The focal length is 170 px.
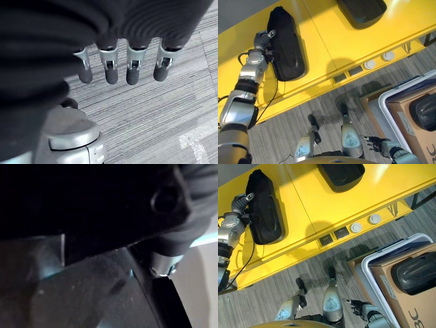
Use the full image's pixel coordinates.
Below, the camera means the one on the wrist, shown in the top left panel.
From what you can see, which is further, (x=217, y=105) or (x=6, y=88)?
(x=217, y=105)

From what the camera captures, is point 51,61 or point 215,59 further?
point 215,59

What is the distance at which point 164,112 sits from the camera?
0.60 metres

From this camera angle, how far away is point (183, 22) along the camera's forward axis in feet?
0.27

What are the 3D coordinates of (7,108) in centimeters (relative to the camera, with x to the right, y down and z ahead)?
(-5.4, 1.4, 9.1)

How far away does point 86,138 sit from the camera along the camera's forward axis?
0.852ft

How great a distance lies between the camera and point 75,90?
1.728 feet

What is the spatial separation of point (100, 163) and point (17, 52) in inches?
10.06

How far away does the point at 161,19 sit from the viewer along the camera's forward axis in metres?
0.08

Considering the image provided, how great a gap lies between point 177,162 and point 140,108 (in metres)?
0.26

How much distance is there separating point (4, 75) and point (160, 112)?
594mm

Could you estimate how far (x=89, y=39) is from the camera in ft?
0.24

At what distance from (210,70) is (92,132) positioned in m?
0.58

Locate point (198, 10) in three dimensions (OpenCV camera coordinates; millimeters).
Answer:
(38, -31, 74)

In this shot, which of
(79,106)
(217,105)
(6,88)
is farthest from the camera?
(217,105)

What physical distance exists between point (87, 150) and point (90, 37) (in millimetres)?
225

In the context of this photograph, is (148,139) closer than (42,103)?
No

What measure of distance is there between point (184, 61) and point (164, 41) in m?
0.57

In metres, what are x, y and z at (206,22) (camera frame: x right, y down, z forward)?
(0.370, -0.224, 0.652)

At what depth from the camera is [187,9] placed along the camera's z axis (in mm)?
72

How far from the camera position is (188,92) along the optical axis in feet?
2.06

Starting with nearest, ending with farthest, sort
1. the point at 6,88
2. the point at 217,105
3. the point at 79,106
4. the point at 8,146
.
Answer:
the point at 6,88, the point at 8,146, the point at 79,106, the point at 217,105

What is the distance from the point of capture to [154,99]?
1.953ft
